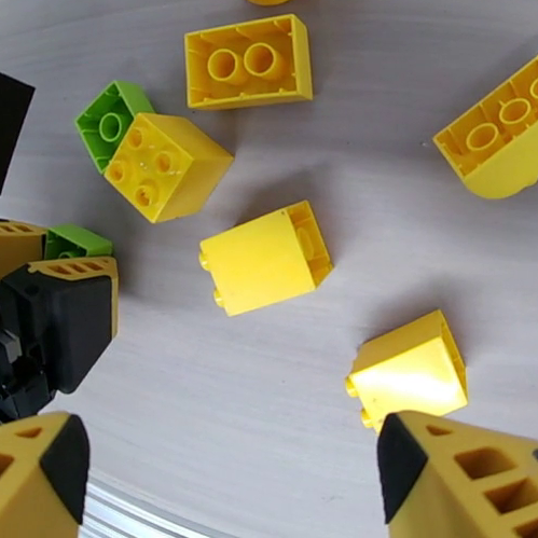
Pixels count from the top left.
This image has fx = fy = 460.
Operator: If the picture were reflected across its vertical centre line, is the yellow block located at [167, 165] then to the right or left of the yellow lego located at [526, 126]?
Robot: right
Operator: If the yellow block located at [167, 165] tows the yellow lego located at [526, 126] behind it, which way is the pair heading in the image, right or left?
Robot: left
